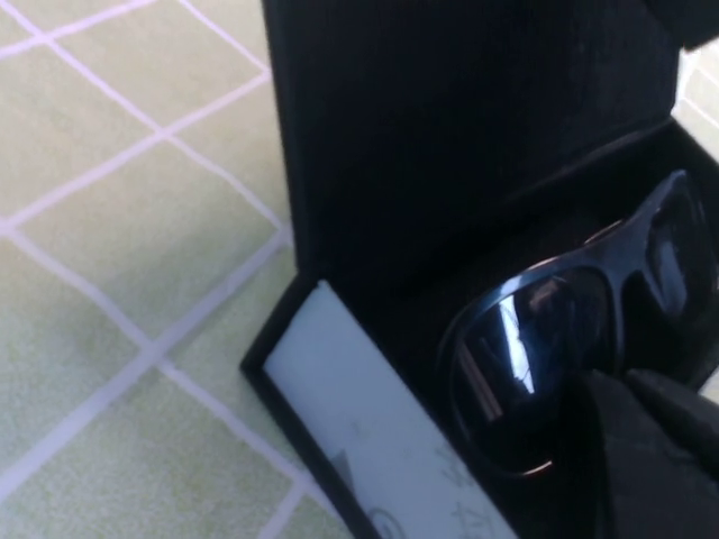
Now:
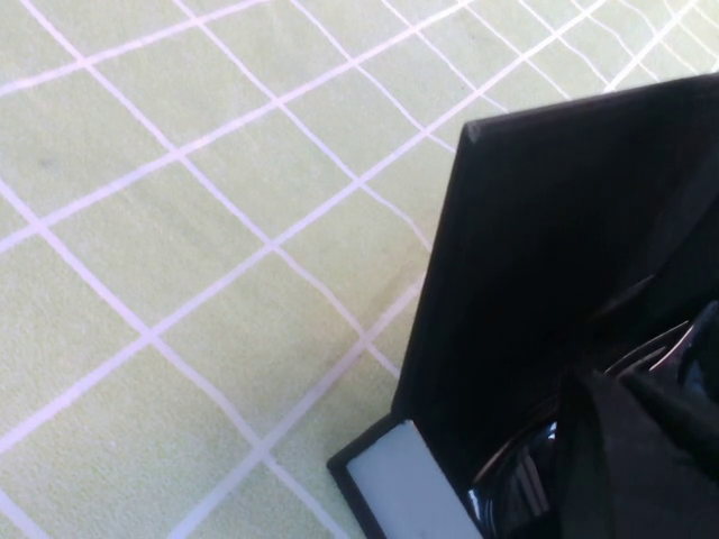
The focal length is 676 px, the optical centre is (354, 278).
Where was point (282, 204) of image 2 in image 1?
[176, 92]
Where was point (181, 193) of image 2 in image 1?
[47, 77]
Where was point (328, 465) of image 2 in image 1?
[241, 367]
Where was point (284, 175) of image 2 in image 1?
[179, 62]
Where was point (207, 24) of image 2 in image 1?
out of view
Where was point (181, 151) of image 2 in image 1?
[49, 35]
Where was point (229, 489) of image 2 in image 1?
[110, 397]
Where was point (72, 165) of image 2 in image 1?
out of view
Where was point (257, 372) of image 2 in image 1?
[146, 266]
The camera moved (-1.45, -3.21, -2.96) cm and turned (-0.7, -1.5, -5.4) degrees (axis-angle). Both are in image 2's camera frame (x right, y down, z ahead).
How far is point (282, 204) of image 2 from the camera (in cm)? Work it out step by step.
Match in image 1: (176, 92)
Lens distortion: small
Without the rotation = (176, 92) rotated by (0.7, 1.5, 5.4) degrees = (213, 69)
Parallax in y = 69 − 204 = -135 px
Pixels from centre = 69 − 278 = -209 px
Depth = (focal length × move down − pixels from centre × move ahead) ÷ parallax = (676 × (-3.21) − (-209) × (-2.96)) ÷ (-135) = (-2169.96 − 618.64) ÷ (-135) = -2788.6 ÷ (-135) = 20.7 cm
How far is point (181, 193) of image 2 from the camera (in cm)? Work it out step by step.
Match in image 1: (47, 77)
Lens distortion: small
Without the rotation = (47, 77) rotated by (0.7, 1.5, 5.4) degrees = (87, 43)
Parallax in y = 43 − 193 = -150 px
Pixels from centre = 43 − 278 = -235 px
Depth = (focal length × move down − pixels from centre × move ahead) ÷ parallax = (676 × (-3.21) − (-235) × (-2.96)) ÷ (-150) = (-2169.96 − 695.6) ÷ (-150) = -2865.56 ÷ (-150) = 19.1 cm
